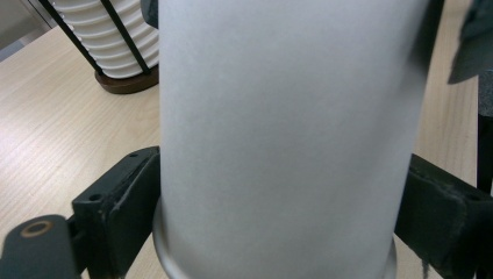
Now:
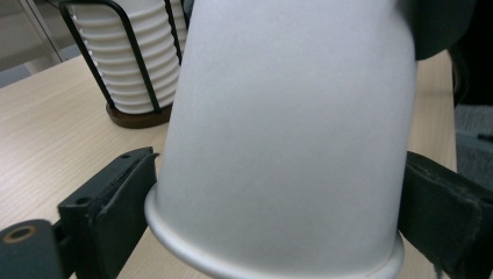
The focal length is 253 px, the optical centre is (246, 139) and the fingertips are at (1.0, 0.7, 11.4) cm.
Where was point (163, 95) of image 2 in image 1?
[150, 54]
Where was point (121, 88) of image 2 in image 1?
[105, 52]
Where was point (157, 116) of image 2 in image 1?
[147, 78]
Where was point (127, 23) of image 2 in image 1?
out of view
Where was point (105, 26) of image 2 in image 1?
out of view
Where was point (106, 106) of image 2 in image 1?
[95, 73]
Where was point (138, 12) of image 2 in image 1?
out of view
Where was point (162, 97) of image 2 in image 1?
[148, 56]
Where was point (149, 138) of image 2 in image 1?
[142, 103]
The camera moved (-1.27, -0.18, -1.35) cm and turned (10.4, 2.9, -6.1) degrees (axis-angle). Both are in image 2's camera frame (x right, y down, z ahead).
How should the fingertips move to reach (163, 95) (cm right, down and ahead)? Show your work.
Match in image 1: (150, 54)
Lens distortion: small
Without the rotation = (150, 54) rotated by (-10.4, -2.9, 6.1) degrees = (147, 92)
Shift in x = 147 - 163 = -16 px
Pixels from centre = 147 - 246 = -99 px
Depth = (focal length * move right - pixels from centre * move ahead) / shift = (253 * (-1.27) - (-99) * (-1.35)) / (-16) = (-321.31 - 133.65) / (-16) = -454.96 / (-16) = 28.4 cm
Right of the camera = (x - centre x) * depth / focal length = (163 - 246) * 28.4 / 253 = -9.3 cm
Down from the camera = (y - centre y) * depth / focal length = (95 - 139) * 28.4 / 253 = -4.9 cm
Offset = (right, down, depth) - fingertips = (-9.3, -4.9, 28.4) - (1.0, 0.7, 11.4) = (-10.3, -5.6, 17.0) cm
Between the fingers? no
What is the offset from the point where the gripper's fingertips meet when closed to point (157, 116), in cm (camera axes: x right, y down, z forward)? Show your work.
Match in image 1: (147, 78)
Lens distortion: small
Without the rotation = (147, 78) rotated by (-10.4, -2.9, 6.1) degrees = (140, 114)
Shift in x = 140 - 157 = -17 px
Pixels from centre = 140 - 246 = -106 px
Depth = (focal length * move right - pixels from centre * move ahead) / shift = (253 * (-1.27) - (-106) * (-1.35)) / (-17) = (-321.31 - 143.1) / (-17) = -464.41 / (-17) = 27.3 cm
Right of the camera = (x - centre x) * depth / focal length = (157 - 246) * 27.3 / 253 = -9.6 cm
Down from the camera = (y - centre y) * depth / focal length = (116 - 139) * 27.3 / 253 = -2.5 cm
Offset = (right, down, depth) - fingertips = (-9.6, -2.5, 27.3) - (1.0, 0.7, 11.4) = (-10.6, -3.2, 15.9) cm
Between the fingers? no
